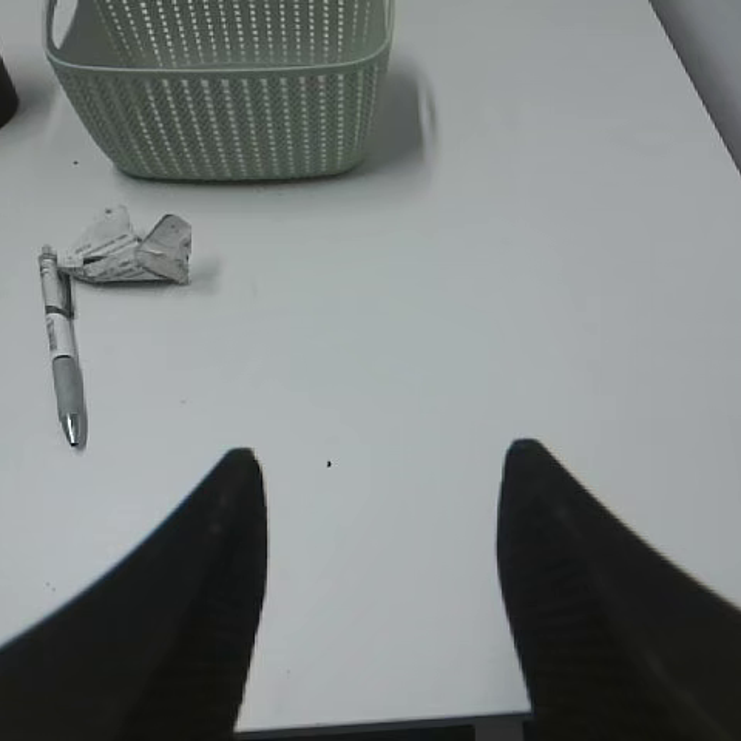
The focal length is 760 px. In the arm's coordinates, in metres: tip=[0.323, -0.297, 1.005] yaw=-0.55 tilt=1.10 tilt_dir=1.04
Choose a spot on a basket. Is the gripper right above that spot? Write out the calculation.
Basket: at (219, 85)
Spot straight below the gripper: below the image
Error right in the image ≈ -0.093 m
Error up in the image ≈ 0.329 m
Image right, in the arm's axes = (cos(yaw), sin(yaw)) = (cos(-0.55), sin(-0.55)) = (0.853, -0.523)
Image up, in the arm's axes = (-sin(yaw), cos(yaw)) = (0.523, 0.853)
Move = error right · image right + error up · image up = -0.093 · (0.853, -0.523) + 0.329 · (0.523, 0.853) = (0.093, 0.329) m
New position = tip + move = (0.323, -0.297) + (0.093, 0.329) = (0.416, 0.032) m
Distance to move = √(0.093² + 0.329²) = 0.342 m
Lined up (within 0.02 m)? 0.342 ≥ 0.02, so no
